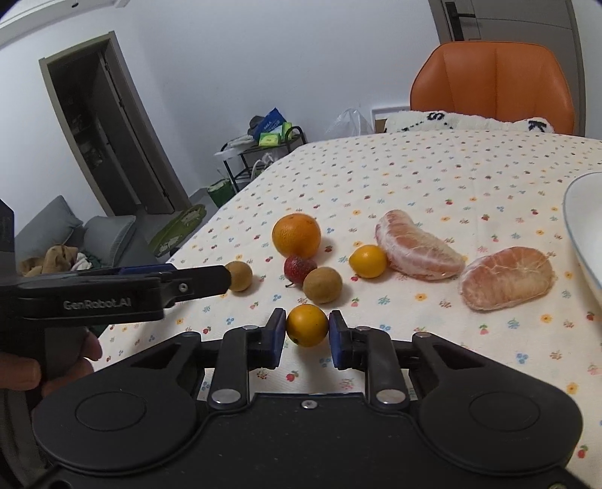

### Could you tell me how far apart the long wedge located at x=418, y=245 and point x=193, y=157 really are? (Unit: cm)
Around 266.5 cm

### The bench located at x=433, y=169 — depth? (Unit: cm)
Around 30.1 cm

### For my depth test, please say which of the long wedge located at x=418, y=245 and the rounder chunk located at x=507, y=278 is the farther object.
The long wedge

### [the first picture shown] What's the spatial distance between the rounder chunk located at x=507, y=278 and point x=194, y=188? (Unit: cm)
Around 287.0 cm

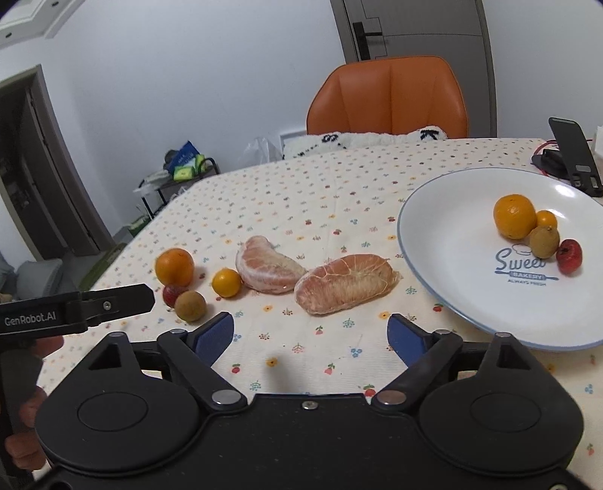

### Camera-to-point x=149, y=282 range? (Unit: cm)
Around 28.3 cm

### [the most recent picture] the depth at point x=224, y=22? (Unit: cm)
Around 122.1 cm

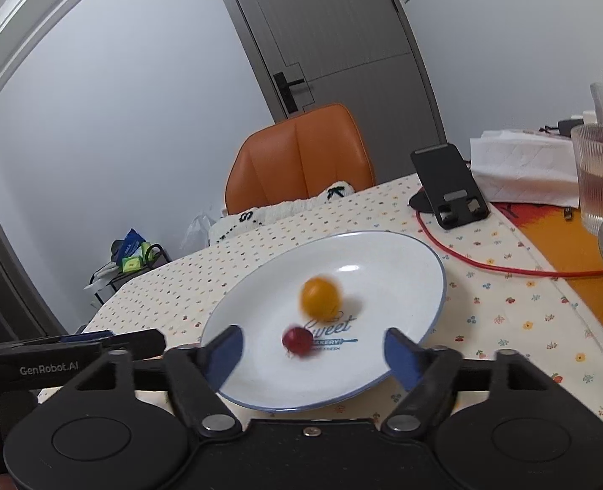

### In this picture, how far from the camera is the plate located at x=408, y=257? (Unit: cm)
Around 25.9 cm

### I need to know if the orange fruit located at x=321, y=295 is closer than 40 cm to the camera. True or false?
True

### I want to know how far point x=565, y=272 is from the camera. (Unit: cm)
Around 18.7 cm

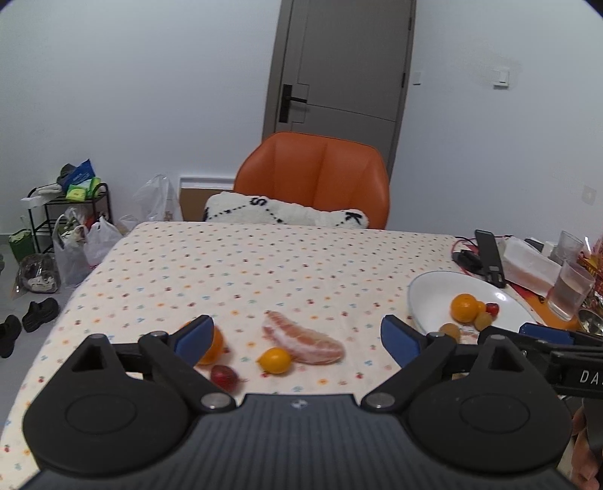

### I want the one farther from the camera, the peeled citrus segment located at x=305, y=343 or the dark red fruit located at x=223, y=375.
The peeled citrus segment

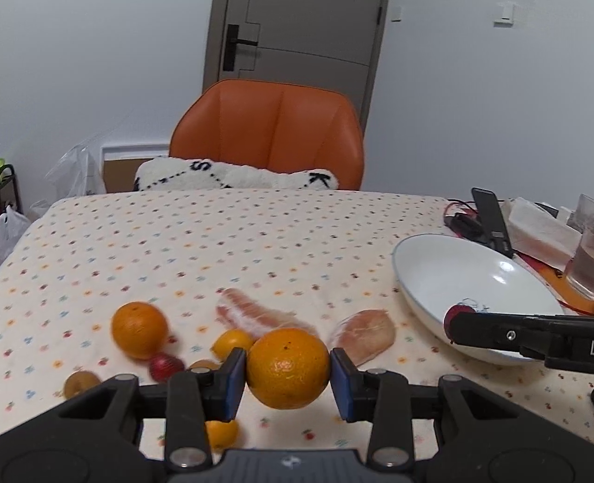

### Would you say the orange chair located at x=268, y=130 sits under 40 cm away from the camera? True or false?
False

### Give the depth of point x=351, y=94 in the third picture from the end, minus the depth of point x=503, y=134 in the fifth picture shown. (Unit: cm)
54.2 cm

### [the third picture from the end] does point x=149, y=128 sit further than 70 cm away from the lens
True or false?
True

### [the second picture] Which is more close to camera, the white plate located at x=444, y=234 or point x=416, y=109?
The white plate located at x=444, y=234

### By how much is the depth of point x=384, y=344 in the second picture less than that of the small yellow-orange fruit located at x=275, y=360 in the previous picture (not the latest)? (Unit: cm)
6.8 cm

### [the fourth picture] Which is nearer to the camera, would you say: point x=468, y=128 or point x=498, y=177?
Point x=498, y=177

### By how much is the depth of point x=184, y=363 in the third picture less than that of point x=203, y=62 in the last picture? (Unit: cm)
135.3 cm

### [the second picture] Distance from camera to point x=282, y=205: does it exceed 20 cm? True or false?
True

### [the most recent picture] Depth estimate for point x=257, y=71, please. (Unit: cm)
Around 152.6 cm

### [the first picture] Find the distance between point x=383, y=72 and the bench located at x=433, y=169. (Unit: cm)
Around 141.5 cm

